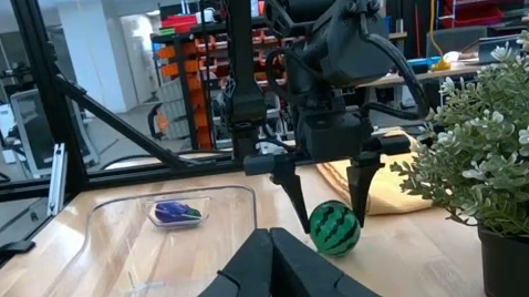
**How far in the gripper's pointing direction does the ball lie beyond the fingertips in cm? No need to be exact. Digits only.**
25

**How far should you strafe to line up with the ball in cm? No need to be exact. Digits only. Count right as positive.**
10

